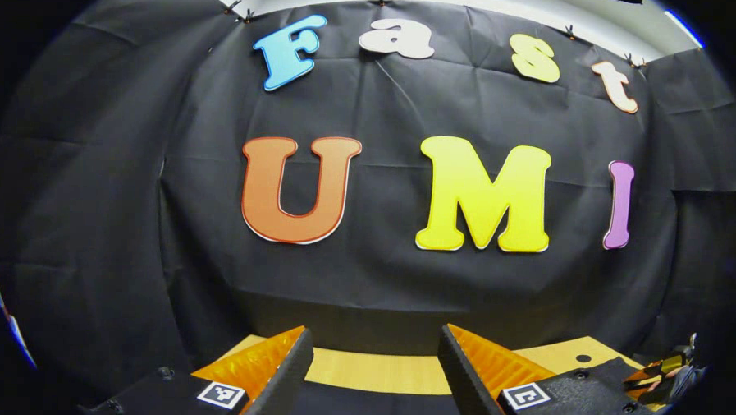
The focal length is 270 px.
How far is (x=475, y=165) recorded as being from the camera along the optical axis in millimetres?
566

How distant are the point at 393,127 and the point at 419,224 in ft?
0.90

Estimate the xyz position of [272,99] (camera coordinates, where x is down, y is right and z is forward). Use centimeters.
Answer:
(-37.1, -28.7, 69.0)

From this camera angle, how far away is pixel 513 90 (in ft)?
1.93

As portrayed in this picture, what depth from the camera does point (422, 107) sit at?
61.2 cm

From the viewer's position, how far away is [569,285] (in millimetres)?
480

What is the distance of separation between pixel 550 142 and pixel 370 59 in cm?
56.3

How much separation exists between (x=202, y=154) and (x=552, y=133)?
97.8 centimetres

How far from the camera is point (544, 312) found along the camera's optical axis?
487mm

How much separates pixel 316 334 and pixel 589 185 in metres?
0.82

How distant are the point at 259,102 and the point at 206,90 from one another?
0.758ft

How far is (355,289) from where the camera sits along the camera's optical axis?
0.56 m

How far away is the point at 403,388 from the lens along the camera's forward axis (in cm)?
44.5

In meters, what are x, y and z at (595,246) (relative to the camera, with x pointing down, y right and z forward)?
(0.100, 0.576, 0.474)

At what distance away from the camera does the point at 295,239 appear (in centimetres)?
58.7

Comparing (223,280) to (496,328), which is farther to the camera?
(223,280)

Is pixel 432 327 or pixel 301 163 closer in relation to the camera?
pixel 432 327

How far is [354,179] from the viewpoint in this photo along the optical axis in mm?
600

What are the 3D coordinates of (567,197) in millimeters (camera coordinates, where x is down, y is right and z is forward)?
(-37, 489, 511)

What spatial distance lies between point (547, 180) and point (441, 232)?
31.1 centimetres
